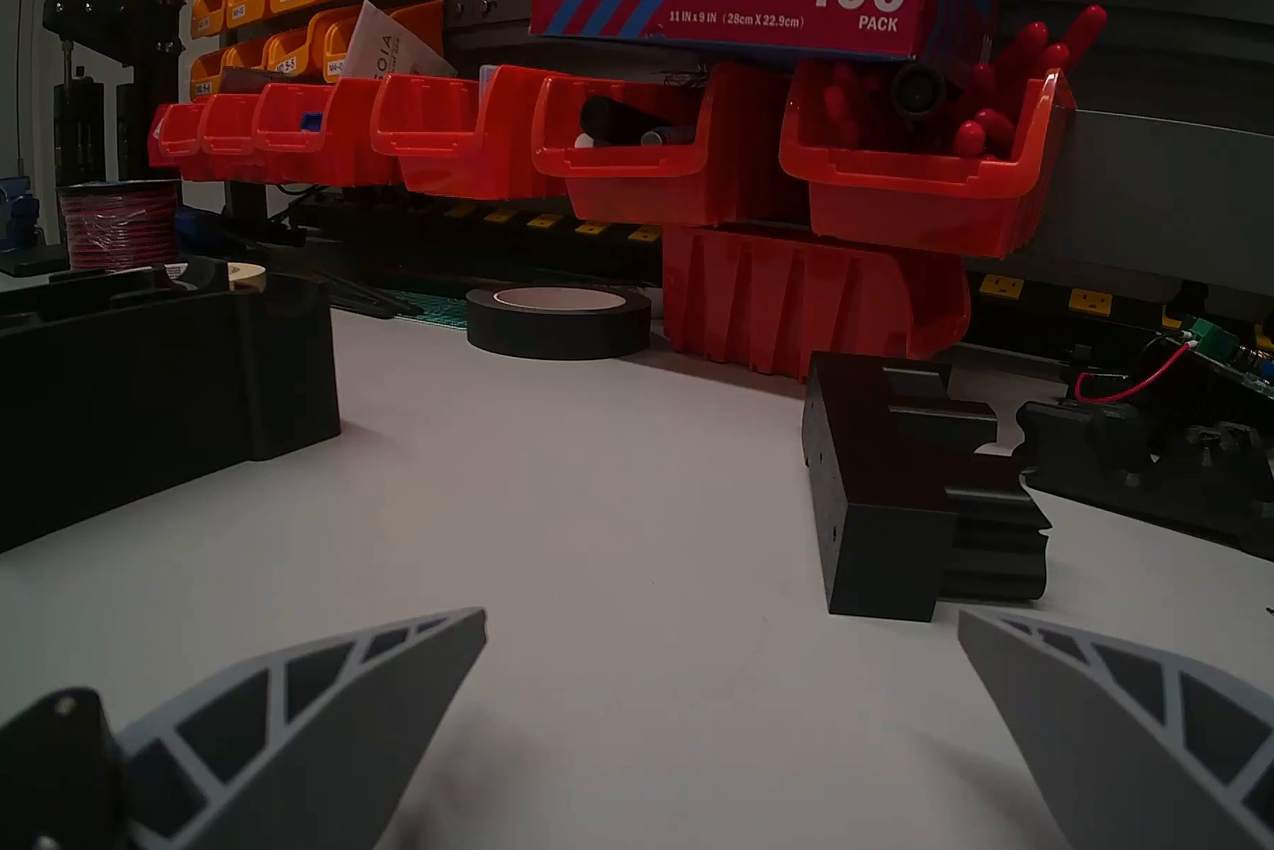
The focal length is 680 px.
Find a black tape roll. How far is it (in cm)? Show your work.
Position in the image: (518, 320)
Endpoints: (466, 321), (649, 323)
Size in pixels = sqrt((649 - 466)^2 + (323 - 321)^2) = 183 px
Real size: about 10.4 cm
Depth = focal length * real size / size in pixels = 680 * 10.4 / 183 = 38.6 cm
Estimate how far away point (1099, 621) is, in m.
0.172
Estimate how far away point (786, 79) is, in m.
0.322
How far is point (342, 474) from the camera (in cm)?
22.0
